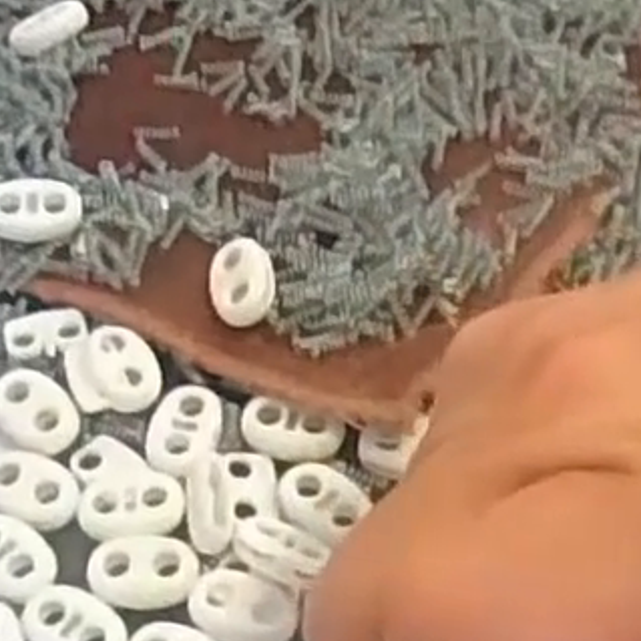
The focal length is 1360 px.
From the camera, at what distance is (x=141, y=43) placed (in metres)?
0.378

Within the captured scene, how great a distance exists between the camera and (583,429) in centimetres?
17.2

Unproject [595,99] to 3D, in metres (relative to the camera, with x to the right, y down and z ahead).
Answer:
(0.070, -0.056, 0.346)

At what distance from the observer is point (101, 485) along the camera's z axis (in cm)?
28.9

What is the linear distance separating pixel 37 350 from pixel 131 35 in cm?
11.1

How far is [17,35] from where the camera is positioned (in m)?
0.373

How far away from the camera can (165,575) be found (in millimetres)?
273

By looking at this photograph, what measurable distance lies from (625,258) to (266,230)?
0.086 m

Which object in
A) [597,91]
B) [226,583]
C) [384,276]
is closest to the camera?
[226,583]

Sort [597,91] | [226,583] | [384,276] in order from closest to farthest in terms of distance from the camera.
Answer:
[226,583]
[384,276]
[597,91]

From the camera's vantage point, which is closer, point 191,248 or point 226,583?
point 226,583

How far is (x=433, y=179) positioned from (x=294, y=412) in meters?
0.076

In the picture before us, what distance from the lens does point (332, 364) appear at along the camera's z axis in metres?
0.303

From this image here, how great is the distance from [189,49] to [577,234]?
0.396 feet

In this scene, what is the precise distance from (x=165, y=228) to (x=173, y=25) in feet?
0.260

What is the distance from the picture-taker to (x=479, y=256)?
1.037 ft

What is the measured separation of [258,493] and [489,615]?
130 millimetres

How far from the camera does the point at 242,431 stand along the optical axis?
29.7cm

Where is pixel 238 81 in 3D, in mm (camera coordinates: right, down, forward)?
(-22, -63, 364)

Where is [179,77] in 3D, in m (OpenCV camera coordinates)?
(-0.037, -0.064, 0.365)

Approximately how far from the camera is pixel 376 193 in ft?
1.065

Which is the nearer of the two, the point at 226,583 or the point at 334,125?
the point at 226,583
